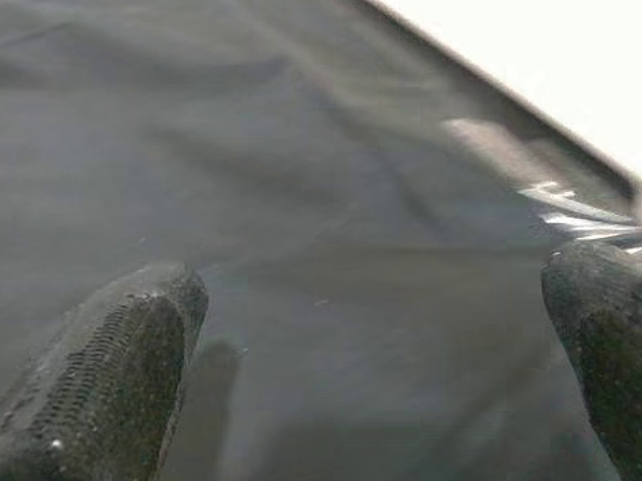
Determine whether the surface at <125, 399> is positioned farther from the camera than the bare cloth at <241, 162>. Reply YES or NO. NO
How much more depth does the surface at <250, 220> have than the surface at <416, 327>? Around 0.040 m
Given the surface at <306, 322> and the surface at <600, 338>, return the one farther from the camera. The surface at <306, 322>
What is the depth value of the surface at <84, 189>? Around 0.203 m
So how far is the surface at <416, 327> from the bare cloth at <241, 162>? Around 0.095 m
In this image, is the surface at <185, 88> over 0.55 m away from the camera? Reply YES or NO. NO
